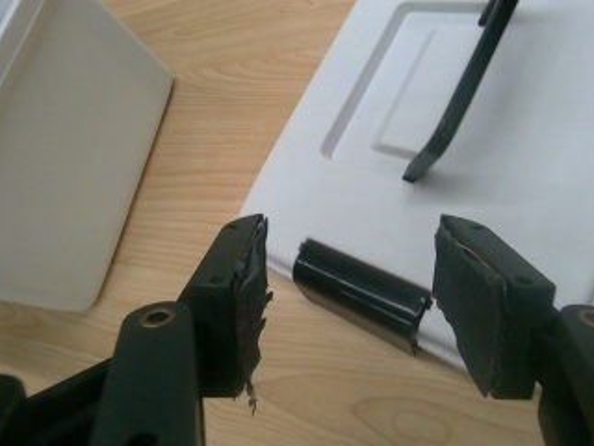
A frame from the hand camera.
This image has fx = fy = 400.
Which has the larger distance to the camera, the spot at pixel <45, 64> or the spot at pixel <186, 125>? -> the spot at pixel <186, 125>
How far is the spot at pixel <32, 283> from where the picture was taken? -> approximately 26.3 cm
Which is more close to camera, the spot at pixel <19, 106> or the spot at pixel <258, 21>? -> the spot at pixel <19, 106>
how far away is the spot at pixel <559, 121> from the camera in this shot -> approximately 17.0 cm
If I'm looking through this camera, how far away is the spot at pixel <433, 426>? -> approximately 17.6 cm
How far apart are the spot at pixel <433, 426> and the spot at pixel <186, 125> in real space, point to point? -> approximately 27.8 cm
